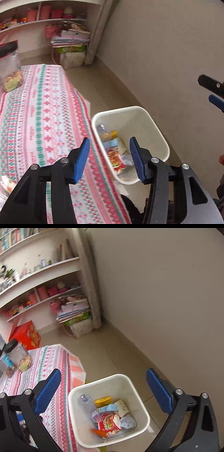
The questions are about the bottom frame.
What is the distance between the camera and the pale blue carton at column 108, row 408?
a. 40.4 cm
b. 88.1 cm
a.
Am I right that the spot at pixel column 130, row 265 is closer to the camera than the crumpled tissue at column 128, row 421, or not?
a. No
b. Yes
a.
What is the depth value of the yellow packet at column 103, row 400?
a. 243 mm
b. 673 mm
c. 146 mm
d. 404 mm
d.
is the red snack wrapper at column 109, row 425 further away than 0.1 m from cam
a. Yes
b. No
a.
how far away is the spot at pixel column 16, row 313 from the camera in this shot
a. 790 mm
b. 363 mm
a.
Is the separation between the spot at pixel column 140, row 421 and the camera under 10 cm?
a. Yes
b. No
b.
